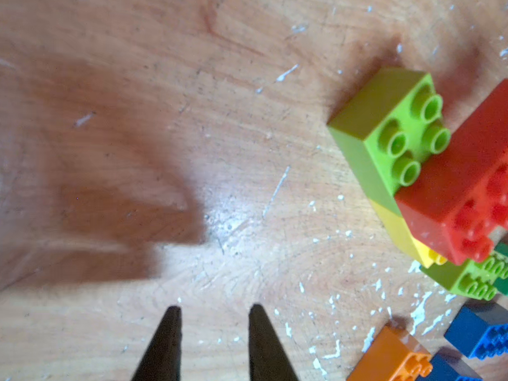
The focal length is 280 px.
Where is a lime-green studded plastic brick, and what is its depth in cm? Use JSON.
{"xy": [389, 131], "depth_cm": 9.7}
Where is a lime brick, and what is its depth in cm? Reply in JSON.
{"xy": [467, 279], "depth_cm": 16.3}
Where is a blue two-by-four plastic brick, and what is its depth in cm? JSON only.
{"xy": [484, 328], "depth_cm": 21.4}
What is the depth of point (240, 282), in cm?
12.6
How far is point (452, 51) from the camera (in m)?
0.125
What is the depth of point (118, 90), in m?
0.080
